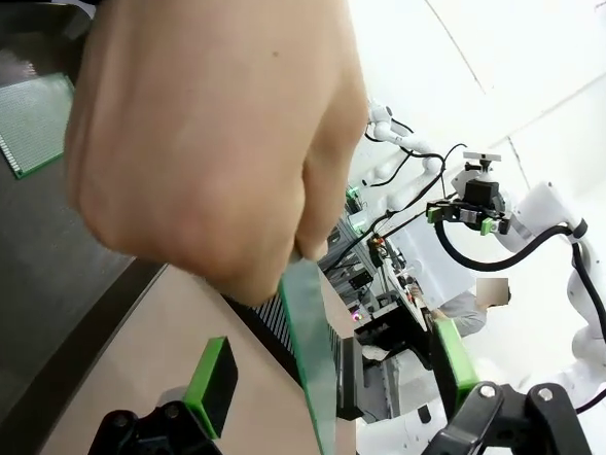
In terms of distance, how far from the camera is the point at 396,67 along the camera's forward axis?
3.504 meters

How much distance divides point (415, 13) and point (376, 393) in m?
3.766

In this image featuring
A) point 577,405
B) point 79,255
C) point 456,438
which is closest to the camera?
point 456,438

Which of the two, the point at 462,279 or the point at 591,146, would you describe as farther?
the point at 591,146

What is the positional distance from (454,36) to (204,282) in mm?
3899

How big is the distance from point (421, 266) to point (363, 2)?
2663 mm

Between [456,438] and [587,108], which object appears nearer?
[456,438]

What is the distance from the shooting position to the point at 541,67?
3284 mm

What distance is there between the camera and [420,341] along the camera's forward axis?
8.644 feet

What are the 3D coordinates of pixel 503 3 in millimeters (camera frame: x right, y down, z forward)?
(2147, -2390, 3070)

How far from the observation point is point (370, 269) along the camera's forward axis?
234.3cm

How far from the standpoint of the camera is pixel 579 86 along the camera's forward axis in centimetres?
327.9

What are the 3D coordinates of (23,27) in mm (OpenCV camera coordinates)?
(-340, -247, 315)

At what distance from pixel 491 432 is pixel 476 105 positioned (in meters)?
4.155

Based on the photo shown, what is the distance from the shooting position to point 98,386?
23.8 cm

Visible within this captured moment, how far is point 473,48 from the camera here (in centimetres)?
332.6

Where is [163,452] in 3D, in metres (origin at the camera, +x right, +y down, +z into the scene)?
(-0.039, 0.064, 0.087)

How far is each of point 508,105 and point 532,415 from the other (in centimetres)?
429.8

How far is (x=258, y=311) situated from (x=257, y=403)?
0.124 metres

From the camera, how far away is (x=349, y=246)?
91.57 inches

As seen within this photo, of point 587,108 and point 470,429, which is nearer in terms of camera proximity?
point 470,429

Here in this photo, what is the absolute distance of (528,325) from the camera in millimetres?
3036

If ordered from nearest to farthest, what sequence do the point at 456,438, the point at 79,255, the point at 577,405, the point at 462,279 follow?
the point at 456,438, the point at 79,255, the point at 577,405, the point at 462,279
